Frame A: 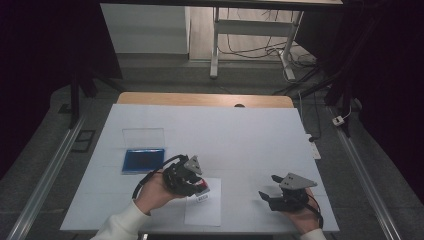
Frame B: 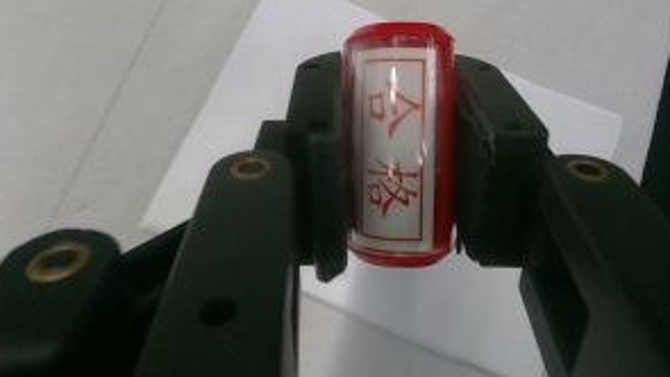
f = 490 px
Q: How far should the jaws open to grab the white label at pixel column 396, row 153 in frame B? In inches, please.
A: 0.6 inches.
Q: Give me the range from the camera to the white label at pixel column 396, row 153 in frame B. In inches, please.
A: 3.8 inches.
